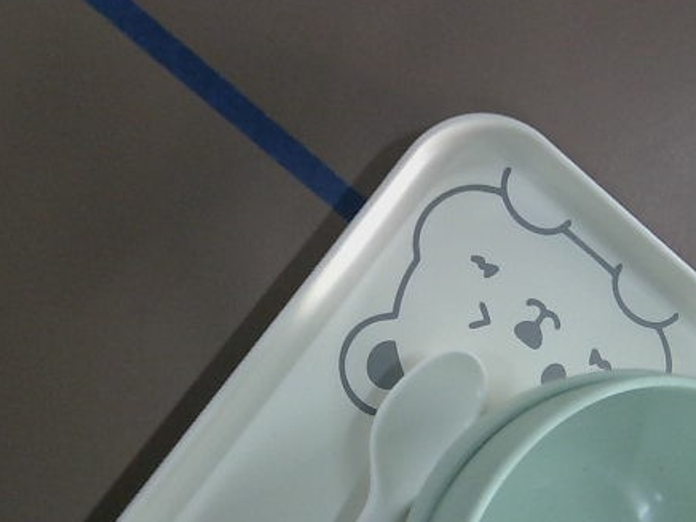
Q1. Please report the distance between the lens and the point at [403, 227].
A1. 25.4 centimeters

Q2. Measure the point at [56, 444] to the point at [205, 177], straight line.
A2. 9.5 centimeters

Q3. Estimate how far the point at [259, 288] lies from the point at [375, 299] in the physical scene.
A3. 3.9 centimeters

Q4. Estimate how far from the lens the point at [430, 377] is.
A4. 24.4 centimeters

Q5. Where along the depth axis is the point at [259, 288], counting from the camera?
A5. 24.8 centimeters

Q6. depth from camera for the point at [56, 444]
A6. 23.6 centimeters

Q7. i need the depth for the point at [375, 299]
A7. 25.1 centimeters

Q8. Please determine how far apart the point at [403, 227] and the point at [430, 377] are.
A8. 5.2 centimeters

